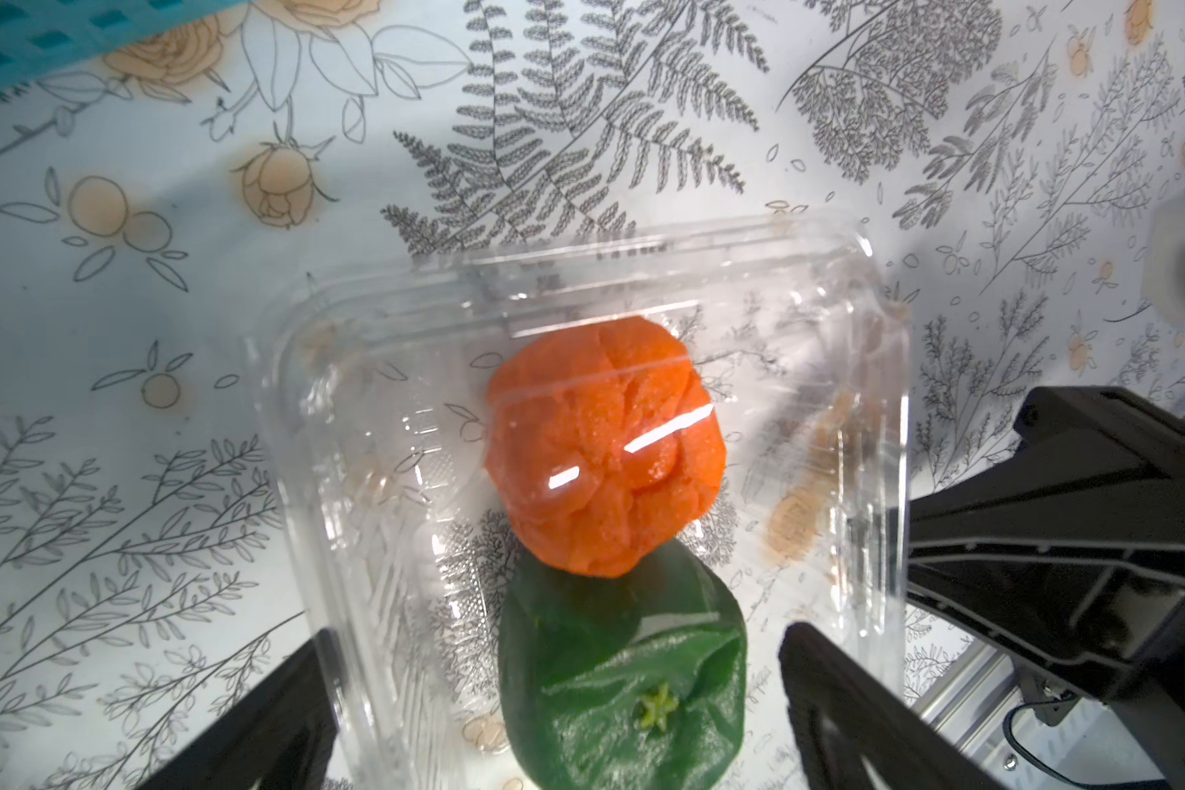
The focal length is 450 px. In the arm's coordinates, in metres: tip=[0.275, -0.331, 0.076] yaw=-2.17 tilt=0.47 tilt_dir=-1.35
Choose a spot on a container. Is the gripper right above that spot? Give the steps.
Container: at (378, 352)
Spot straight below the gripper: (503, 533)
Error right in the picture ≈ -0.037 m
Error up in the picture ≈ 0.057 m
Picture right, in the arm's axes = (cos(yaw), sin(yaw)) = (cos(-2.17), sin(-2.17)) = (-0.564, -0.826)
Picture up, in the arm's axes = (-sin(yaw), cos(yaw)) = (0.826, -0.564)
Move = error right × picture right + error up × picture up = -0.037 × (-0.564, -0.826) + 0.057 × (0.826, -0.564) = (0.068, -0.002) m
Target = tip + move = (0.275, -0.331) + (0.068, -0.002) = (0.343, -0.333) m
Length of the move = √(0.068² + (-0.002)²) = 0.068 m
Lined up (within 0.02 m)? 0.068 ≥ 0.02, so no
